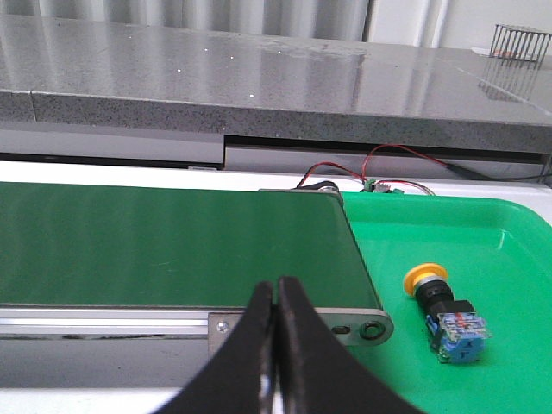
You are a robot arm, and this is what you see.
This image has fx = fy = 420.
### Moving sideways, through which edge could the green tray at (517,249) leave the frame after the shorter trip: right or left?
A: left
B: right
B: right

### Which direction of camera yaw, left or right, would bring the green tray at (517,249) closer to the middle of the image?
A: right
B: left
A: right

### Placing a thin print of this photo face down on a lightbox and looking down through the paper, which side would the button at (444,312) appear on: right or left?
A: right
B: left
B: left

